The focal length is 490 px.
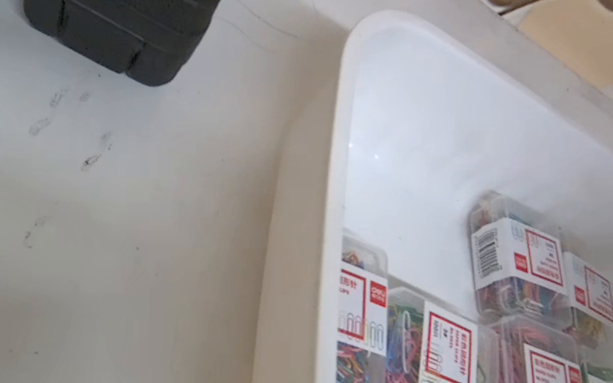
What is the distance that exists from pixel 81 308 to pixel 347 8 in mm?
264

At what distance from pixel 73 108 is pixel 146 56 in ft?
0.125

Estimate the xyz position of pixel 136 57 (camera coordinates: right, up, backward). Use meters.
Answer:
(-0.075, 0.054, -0.215)

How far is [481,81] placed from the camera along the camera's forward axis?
282 millimetres

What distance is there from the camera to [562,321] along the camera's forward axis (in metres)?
0.319

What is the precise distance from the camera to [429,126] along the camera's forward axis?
0.298 metres

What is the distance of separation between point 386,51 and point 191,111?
95 millimetres

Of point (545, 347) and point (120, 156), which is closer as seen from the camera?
point (120, 156)

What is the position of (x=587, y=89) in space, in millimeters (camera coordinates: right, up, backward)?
(244, 79, -541)

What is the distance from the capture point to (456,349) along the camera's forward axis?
253 millimetres

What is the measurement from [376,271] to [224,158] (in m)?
0.090

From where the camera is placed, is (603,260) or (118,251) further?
(603,260)

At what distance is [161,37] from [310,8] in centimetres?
15.0

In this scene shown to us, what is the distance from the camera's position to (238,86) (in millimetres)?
274

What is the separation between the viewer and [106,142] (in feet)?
0.696

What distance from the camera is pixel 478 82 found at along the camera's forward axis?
0.281 m

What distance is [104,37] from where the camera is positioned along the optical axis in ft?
0.675

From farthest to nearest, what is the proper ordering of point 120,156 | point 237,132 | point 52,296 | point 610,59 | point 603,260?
point 610,59 → point 603,260 → point 237,132 → point 120,156 → point 52,296

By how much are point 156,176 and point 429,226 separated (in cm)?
17.2

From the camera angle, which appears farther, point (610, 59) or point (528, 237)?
point (610, 59)

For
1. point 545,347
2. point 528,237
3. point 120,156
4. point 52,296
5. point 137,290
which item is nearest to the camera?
point 52,296

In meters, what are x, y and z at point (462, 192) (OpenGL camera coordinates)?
(0.090, -0.004, -0.336)

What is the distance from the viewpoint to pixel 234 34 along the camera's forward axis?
288mm
